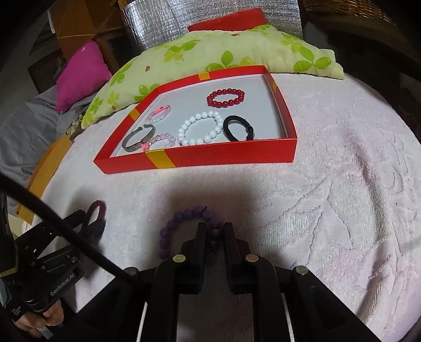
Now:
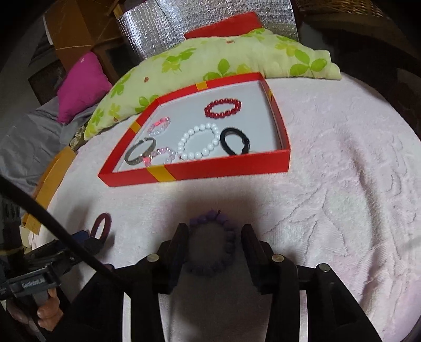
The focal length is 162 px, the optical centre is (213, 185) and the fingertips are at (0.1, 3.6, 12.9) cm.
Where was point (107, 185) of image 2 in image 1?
[103, 172]
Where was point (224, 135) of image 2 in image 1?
[227, 123]
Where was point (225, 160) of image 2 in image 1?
[229, 146]
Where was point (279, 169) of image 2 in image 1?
[284, 157]
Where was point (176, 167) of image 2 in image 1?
[176, 153]
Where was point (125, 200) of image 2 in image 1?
[121, 187]
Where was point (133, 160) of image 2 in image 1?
[130, 146]
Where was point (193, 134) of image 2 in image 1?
[194, 121]
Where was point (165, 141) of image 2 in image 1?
[165, 128]
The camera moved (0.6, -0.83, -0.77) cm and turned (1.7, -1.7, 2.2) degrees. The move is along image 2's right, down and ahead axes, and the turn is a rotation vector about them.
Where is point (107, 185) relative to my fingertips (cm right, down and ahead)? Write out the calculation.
Match in image 1: (103, 172)
Lens distortion: too large to triangulate
Estimated depth ≈ 22.5 cm
Right of the camera ≈ -17.4 cm
Down from the camera ≈ 0.1 cm
From the fingertips = (right, down, depth) − fingertips = (-17.4, 0.1, 22.5) − (0.1, 3.6, 12.9) = (-17.5, -3.5, 9.6) cm
Between the fingers? no
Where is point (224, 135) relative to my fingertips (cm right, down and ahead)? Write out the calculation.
Match in image 1: (227, 123)
Lens distortion: small
Corrected for the turn = (227, 123) rotated by (-1.7, 1.7, -2.2) degrees = (229, 128)
Parallax in y = 128 − 135 = -7 px, too small to triangulate
Estimated depth ≈ 19.2 cm
Right of the camera ≈ 1.3 cm
Down from the camera ≈ -6.1 cm
From the fingertips = (right, down, depth) − fingertips = (1.3, -6.1, 19.2) − (0.1, 3.6, 12.9) = (1.2, -9.7, 6.3) cm
Between the fingers? no
